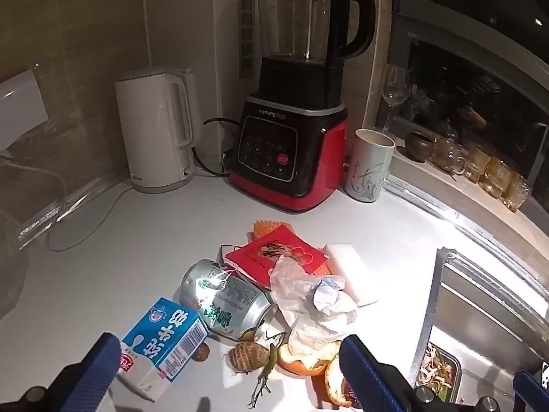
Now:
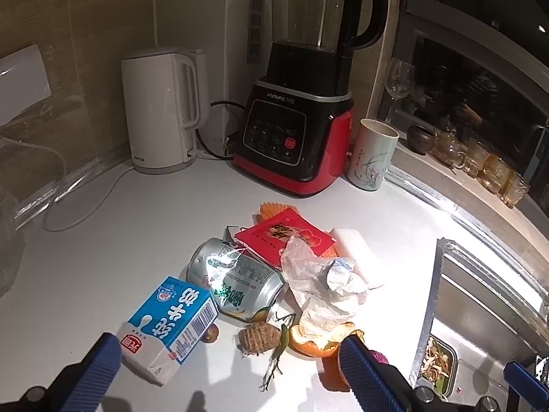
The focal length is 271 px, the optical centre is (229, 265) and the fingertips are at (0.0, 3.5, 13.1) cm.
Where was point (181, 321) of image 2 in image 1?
[170, 342]
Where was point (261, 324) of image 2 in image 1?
[249, 344]
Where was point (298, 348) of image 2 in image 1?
[287, 367]
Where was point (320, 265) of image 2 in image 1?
[309, 284]
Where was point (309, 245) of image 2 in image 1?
[300, 263]
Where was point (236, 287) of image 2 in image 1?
[225, 308]
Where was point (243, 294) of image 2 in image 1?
[231, 314]
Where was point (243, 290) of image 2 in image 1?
[231, 311]
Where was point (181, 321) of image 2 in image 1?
[170, 341]
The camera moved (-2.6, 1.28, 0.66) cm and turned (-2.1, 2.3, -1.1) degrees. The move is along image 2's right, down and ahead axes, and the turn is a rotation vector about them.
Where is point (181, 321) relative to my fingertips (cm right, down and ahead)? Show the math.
In image 1: (170, 342)
Lens distortion: too large to triangulate
Depth by eye: about 26.2 cm
Right of the camera: about -4.8 cm
Down from the camera: about 5.6 cm
Offset = (right, down, depth) - fingertips = (-4.8, 5.6, 26.2) - (0.0, 3.5, 13.1) = (-4.8, 2.1, 13.1) cm
Between the fingers? no
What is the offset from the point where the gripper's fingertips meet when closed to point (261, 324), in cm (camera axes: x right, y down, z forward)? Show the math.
In image 1: (249, 344)
Lens distortion: small
Without the rotation = (249, 344) rotated by (2.1, -2.3, 1.1) degrees = (237, 333)
Disparity in x = 237 - 261 = -24 px
Pixels from centre = 237 - 229 = 8 px
Depth = (focal length * move right - pixels from centre * move ahead) / disparity = (271 * (-2.6) - 8 * 0.66) / (-24) = (-704.6 - 5.28) / (-24) = -709.88 / (-24) = 29.6 cm
Right of the camera: about 3.6 cm
Down from the camera: about 6.6 cm
Offset = (right, down, depth) - fingertips = (3.6, 6.6, 29.6) - (0.0, 3.5, 13.1) = (3.6, 3.1, 16.5) cm
Between the fingers? no
